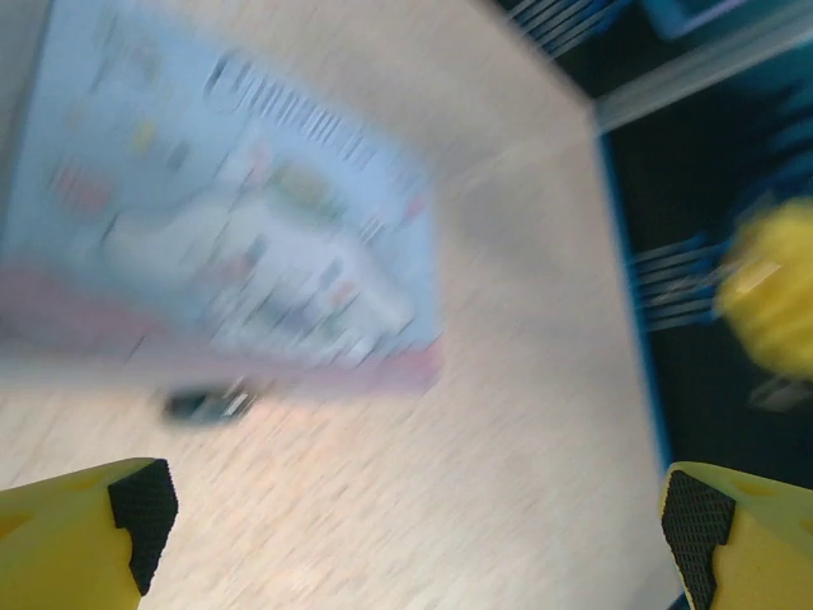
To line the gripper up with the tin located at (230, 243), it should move 2.5 inches to the left and 0.5 inches up.
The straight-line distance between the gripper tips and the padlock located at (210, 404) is 5.6 inches.
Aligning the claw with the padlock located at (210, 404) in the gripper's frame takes 3.4 inches to the left and 2.4 inches down.
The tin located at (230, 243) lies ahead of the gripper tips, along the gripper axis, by 3.7 inches.
